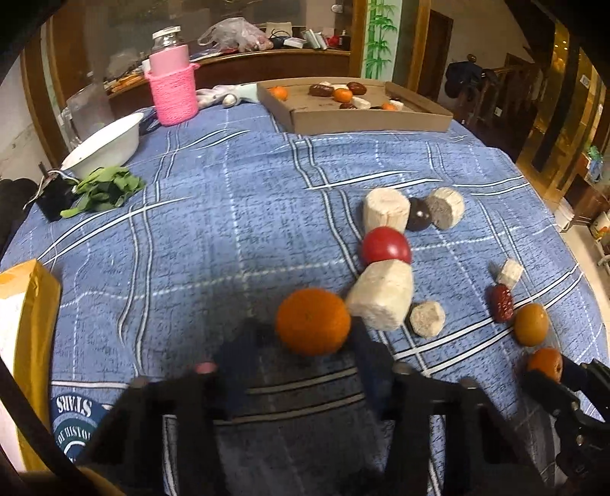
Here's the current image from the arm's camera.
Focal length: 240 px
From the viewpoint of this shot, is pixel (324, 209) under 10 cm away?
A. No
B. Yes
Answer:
A.
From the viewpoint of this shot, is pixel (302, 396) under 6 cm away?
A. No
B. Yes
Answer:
A.
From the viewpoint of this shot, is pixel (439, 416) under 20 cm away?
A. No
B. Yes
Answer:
B.
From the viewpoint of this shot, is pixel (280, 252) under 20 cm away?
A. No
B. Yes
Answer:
B.
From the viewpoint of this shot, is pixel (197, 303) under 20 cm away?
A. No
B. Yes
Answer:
B.
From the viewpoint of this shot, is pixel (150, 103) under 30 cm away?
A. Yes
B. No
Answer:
B.
